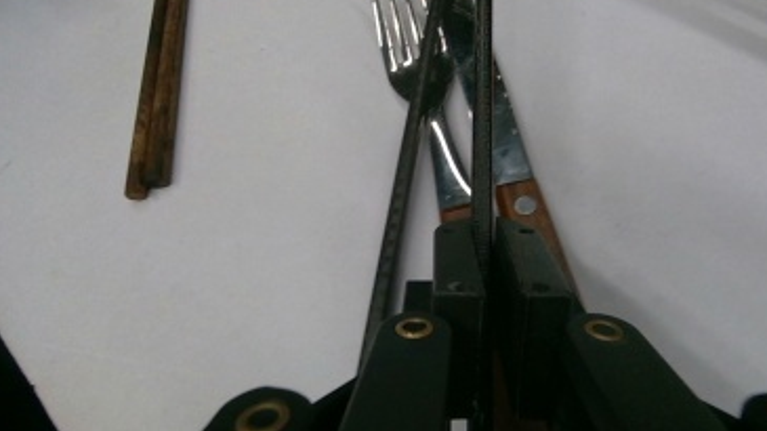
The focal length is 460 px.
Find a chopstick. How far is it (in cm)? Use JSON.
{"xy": [150, 162], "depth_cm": 16.0}
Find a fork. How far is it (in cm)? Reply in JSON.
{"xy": [398, 28], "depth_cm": 17.5}
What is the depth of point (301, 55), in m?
0.177
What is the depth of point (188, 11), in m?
0.197
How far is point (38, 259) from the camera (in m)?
0.157
